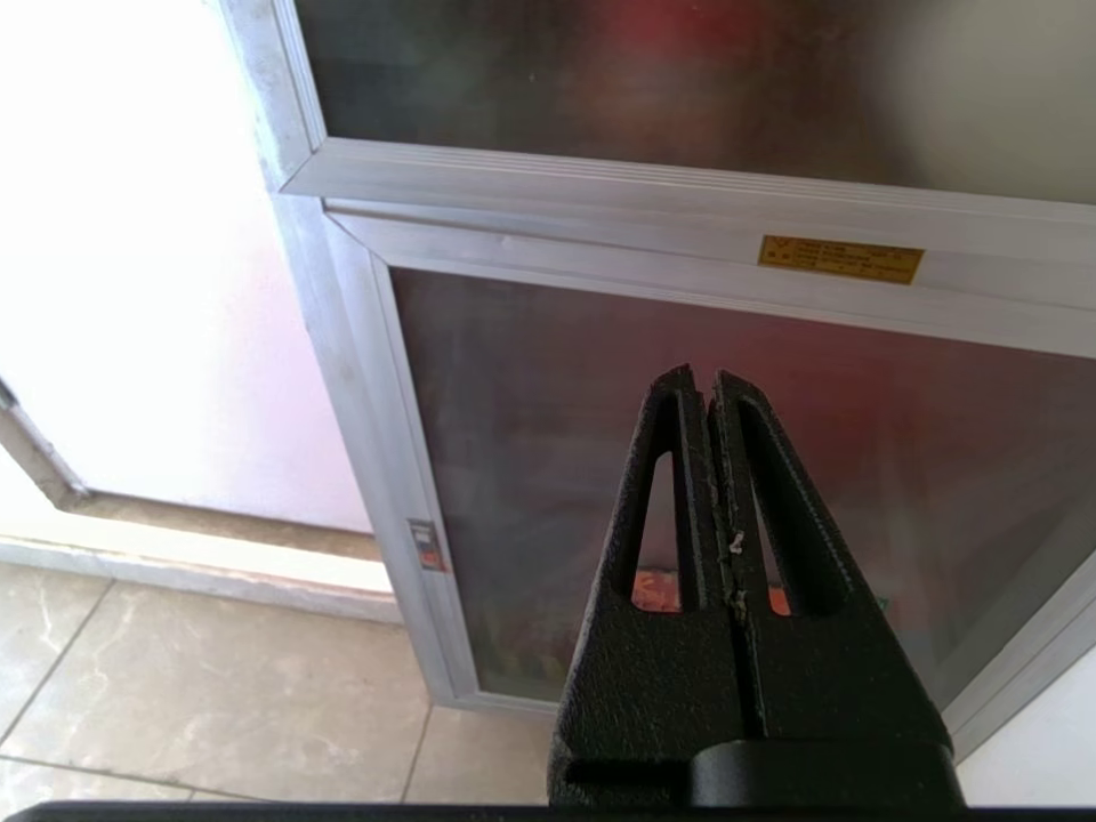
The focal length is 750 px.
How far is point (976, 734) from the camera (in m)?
0.833
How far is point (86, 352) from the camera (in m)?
0.908
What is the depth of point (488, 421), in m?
0.567
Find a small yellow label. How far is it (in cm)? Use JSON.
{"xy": [863, 260], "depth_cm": 41.7}
